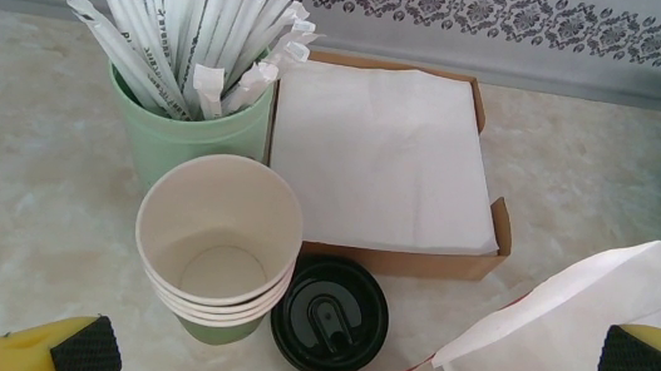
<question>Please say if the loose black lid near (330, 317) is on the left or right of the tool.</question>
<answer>left</answer>
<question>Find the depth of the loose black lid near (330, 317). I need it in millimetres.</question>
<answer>390 millimeters</answer>
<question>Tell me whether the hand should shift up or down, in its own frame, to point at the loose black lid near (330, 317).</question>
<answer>down</answer>
